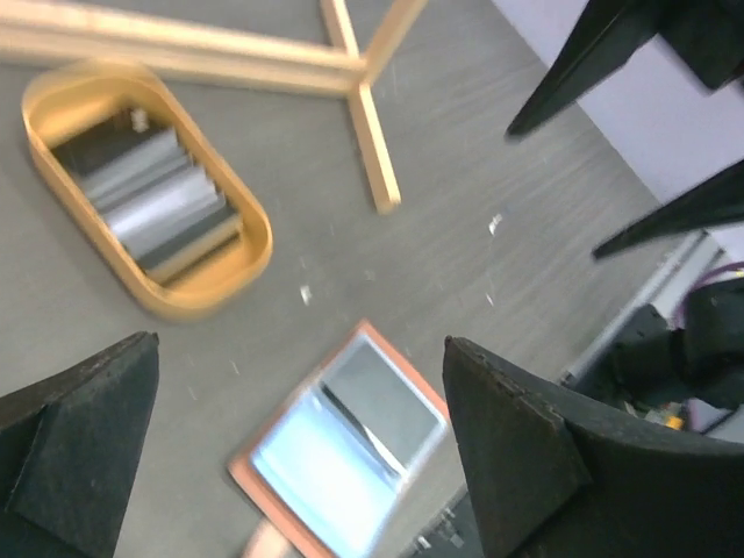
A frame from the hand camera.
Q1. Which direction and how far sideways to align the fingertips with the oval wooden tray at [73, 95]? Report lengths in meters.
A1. Probably 0.166 m left.

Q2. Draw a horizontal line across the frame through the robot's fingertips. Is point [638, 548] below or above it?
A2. In the frame, point [638, 548] is below the robot's fingertips.

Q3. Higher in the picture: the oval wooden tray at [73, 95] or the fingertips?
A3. In the picture, the oval wooden tray at [73, 95] appears higher than the fingertips.

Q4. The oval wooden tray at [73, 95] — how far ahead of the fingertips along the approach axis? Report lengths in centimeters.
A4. Something like 25.1 cm.

